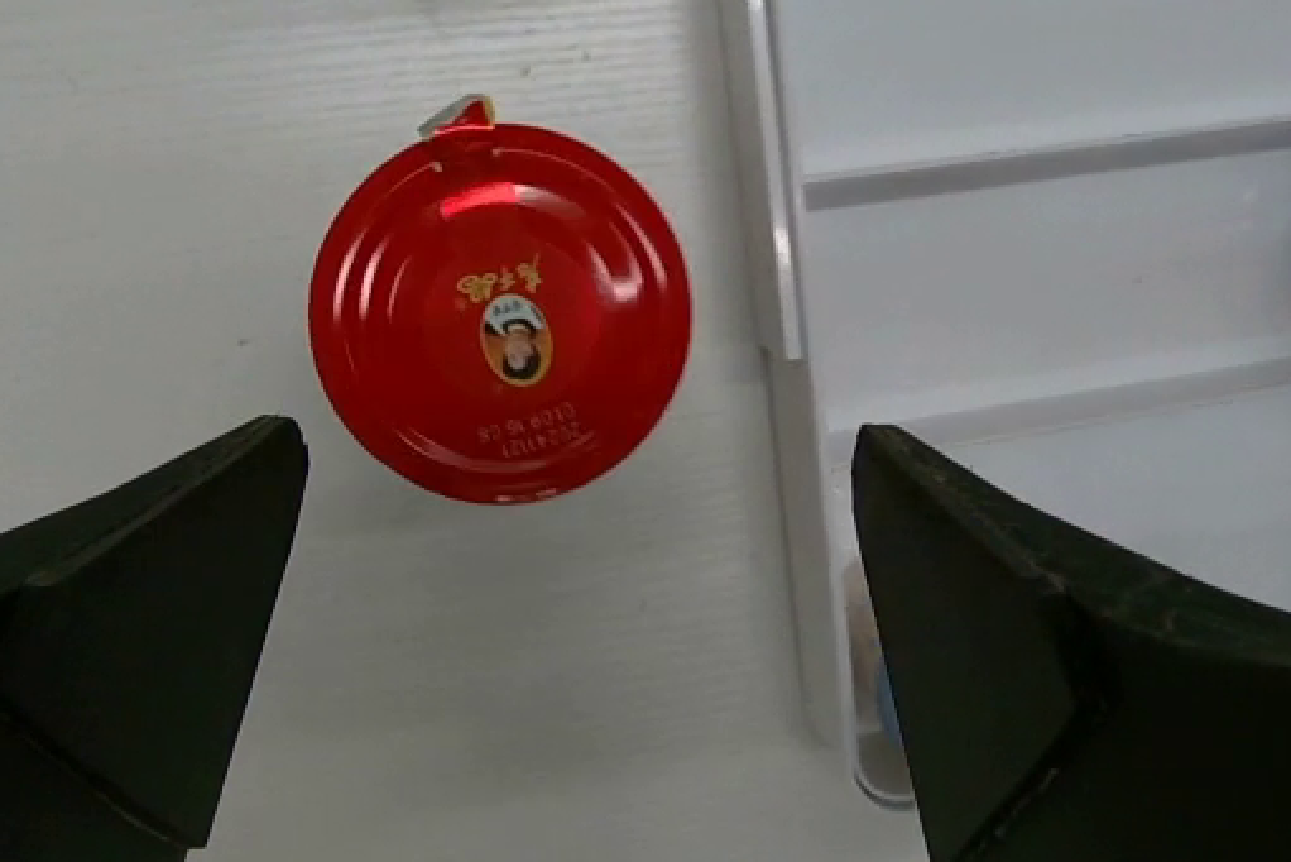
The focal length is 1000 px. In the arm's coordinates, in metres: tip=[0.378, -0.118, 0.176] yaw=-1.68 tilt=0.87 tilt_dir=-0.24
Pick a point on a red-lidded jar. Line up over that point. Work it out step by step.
Red-lidded jar: at (501, 279)
Where the gripper would land: (558, 427)
Offset right in the picture: about -0.010 m
Offset up in the picture: about 0.025 m
Picture right, in the arm's axes = (cos(yaw), sin(yaw)) = (cos(-1.68), sin(-1.68)) = (-0.109, -0.994)
Picture up, in the arm's axes = (-sin(yaw), cos(yaw)) = (0.994, -0.109)
Move = offset right * picture right + offset up * picture up = -0.010 * (-0.109, -0.994) + 0.025 * (0.994, -0.109) = (0.026, 0.007) m
Target = tip + move = (0.378, -0.118) + (0.026, 0.007) = (0.404, -0.111) m
Length of the move = sqrt(0.026^2 + 0.007^2) = 0.027 m
Lined up to begin with (within 0.02 m)? 0.027 >= 0.02, so no
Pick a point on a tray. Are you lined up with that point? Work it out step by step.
Tray: at (1049, 82)
Where the gripper would land: (558, 427)
Offset right in the picture: about 0.166 m
Offset up in the picture: about 0.092 m
Picture right, in the arm's axes = (cos(yaw), sin(yaw)) = (cos(-1.68), sin(-1.68)) = (-0.109, -0.994)
Picture up, in the arm's axes = (-sin(yaw), cos(yaw)) = (0.994, -0.109)
Move = offset right * picture right + offset up * picture up = 0.166 * (-0.109, -0.994) + 0.092 * (0.994, -0.109) = (0.073, -0.175) m
Target = tip + move = (0.378, -0.118) + (0.073, -0.175) = (0.451, -0.293) m
Length of the move = sqrt(0.073^2 + (-0.175)^2) = 0.190 m
Lined up (within 0.02 m)? 0.190 >= 0.02, so no
